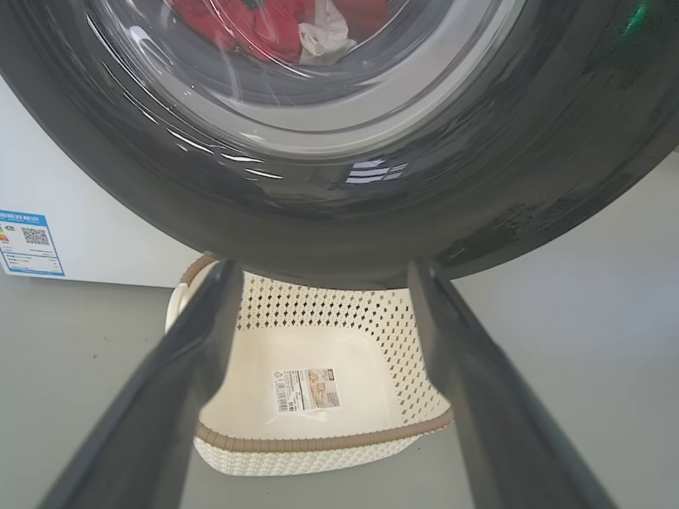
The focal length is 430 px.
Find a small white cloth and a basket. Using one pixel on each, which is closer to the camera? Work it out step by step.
Small white cloth: pixel (327, 44), depth ≈ 42.9 cm
Basket: pixel (335, 335), depth ≈ 55.0 cm
Depths: 42.9 < 55.0
Answer: small white cloth
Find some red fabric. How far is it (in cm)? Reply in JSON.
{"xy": [261, 29], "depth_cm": 41.7}
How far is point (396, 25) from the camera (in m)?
0.388
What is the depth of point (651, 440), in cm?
52.2
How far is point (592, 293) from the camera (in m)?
0.704
